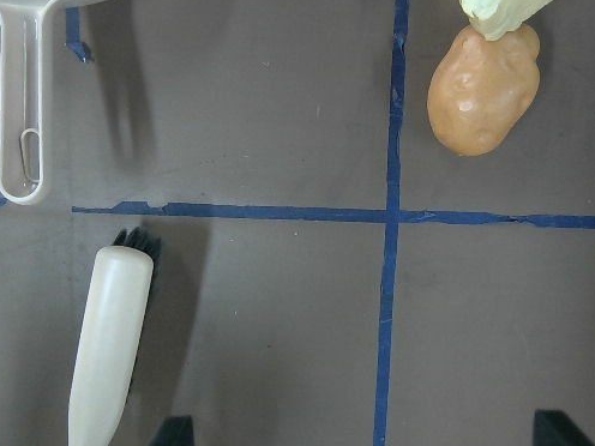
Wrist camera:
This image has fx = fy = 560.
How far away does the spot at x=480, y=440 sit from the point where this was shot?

around 45.2 cm

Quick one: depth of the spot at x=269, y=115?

around 42.2 cm

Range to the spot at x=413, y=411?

around 45.1 cm

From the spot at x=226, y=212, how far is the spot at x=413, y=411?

around 22.1 cm

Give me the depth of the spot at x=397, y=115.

around 41.6 cm

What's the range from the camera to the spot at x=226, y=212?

around 43.5 cm

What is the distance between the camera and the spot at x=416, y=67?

around 41.0 cm

